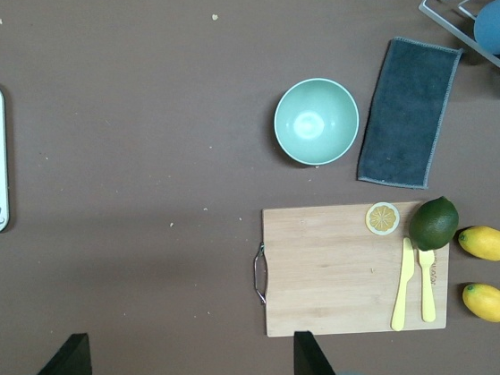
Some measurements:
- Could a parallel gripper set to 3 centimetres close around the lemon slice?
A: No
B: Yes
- A
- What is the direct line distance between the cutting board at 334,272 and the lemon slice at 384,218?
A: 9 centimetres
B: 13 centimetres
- B
